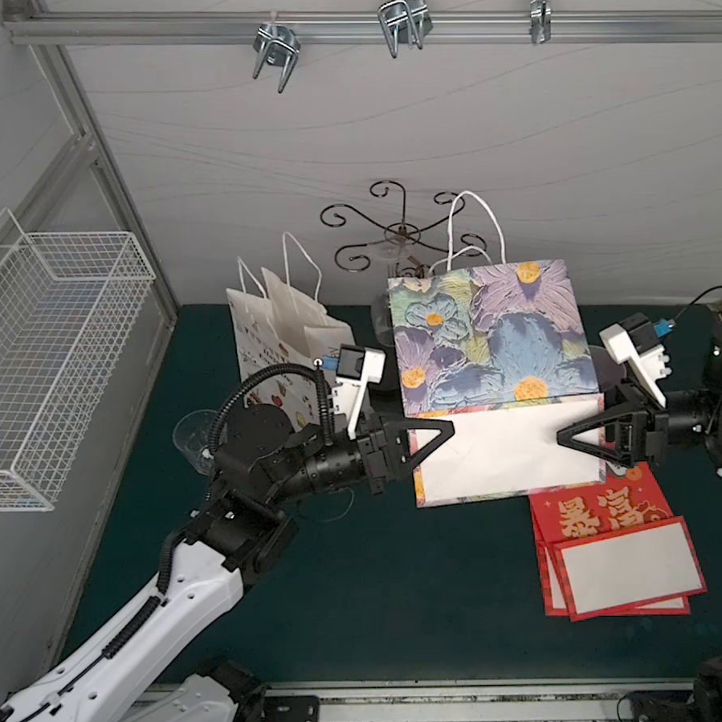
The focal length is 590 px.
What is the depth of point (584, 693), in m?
0.785
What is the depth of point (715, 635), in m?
0.825
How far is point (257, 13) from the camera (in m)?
0.799
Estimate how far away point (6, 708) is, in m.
0.413
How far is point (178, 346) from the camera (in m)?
1.198
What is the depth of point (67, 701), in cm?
42.0
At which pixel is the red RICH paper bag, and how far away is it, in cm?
(551, 565), 87.3 cm
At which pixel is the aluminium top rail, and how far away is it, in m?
(444, 25), 0.802 m
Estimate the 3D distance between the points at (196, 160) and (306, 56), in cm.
27.2
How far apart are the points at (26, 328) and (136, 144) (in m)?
0.384
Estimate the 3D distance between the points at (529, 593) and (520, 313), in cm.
44.8
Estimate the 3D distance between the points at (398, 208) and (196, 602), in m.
0.645
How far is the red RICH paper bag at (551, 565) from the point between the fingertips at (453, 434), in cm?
36.8
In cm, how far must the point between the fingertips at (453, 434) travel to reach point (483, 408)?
4.2
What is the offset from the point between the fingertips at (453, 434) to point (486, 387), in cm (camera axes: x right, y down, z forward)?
3.5, -5.0, -0.2
